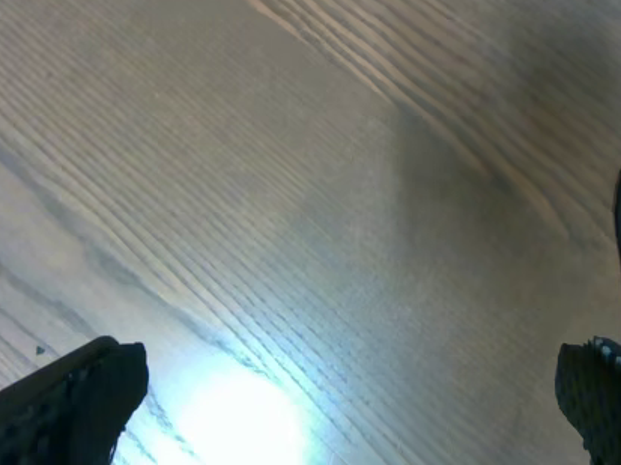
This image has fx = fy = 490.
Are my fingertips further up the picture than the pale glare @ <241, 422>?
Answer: Yes.
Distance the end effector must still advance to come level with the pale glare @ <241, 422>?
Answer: 13.3 centimetres.
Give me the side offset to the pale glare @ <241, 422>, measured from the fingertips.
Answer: Left by 6.8 centimetres.
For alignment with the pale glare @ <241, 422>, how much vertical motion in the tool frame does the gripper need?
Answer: Down by 18.1 centimetres.
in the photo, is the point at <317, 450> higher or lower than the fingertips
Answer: Lower.
